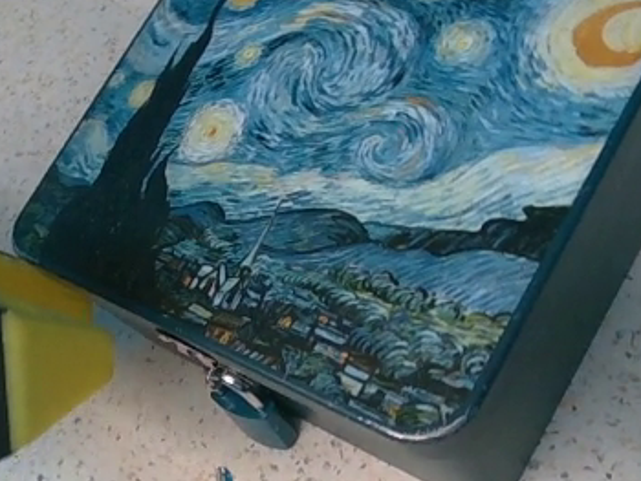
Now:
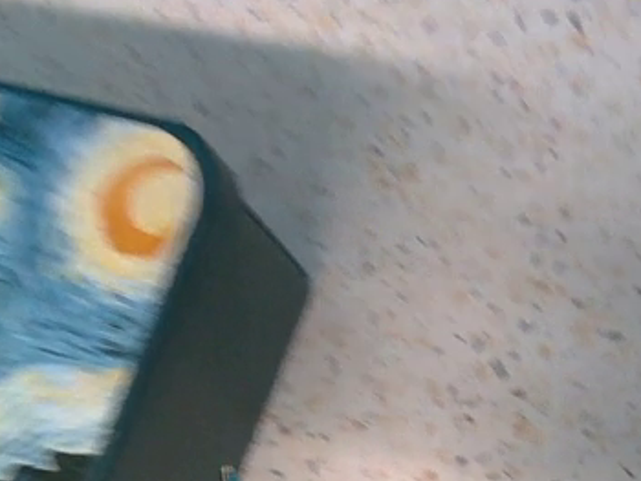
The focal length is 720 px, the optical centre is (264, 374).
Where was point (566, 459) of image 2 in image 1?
out of view
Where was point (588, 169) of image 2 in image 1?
out of view
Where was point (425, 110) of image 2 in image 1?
out of view
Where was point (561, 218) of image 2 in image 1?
out of view
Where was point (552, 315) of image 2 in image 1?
out of view
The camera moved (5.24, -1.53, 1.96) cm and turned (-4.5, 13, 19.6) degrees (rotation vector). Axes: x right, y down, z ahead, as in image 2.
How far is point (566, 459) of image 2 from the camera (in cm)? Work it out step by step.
Match in image 1: out of view, so can't triangulate
Estimated depth ~ 17.4 cm
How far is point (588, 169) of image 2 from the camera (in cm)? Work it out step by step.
Match in image 1: out of view, so can't triangulate
Estimated depth ~ 18.4 cm
